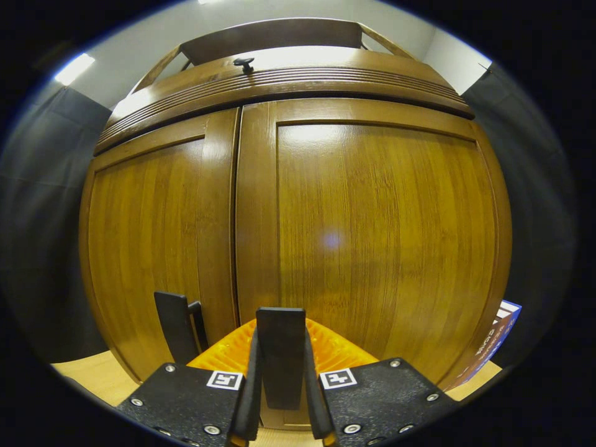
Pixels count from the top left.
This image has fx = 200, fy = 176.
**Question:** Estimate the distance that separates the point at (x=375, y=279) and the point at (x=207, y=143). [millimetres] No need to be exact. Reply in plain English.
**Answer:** 202mm or so.

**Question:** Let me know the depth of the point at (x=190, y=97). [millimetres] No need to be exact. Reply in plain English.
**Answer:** About 170mm.

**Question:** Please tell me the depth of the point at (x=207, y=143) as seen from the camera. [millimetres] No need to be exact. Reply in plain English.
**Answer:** About 163mm from the camera.

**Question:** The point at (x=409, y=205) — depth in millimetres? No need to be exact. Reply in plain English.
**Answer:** That's 143mm.

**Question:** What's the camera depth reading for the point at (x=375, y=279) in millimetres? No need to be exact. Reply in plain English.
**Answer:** I'd estimate 140mm.

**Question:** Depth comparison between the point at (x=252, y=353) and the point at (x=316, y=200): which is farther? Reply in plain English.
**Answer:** The point at (x=316, y=200) lies farther out.

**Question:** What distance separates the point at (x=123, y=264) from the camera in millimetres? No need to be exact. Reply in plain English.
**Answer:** Around 159mm.

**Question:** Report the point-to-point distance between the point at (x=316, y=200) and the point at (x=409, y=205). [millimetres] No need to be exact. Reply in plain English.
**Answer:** ~78mm

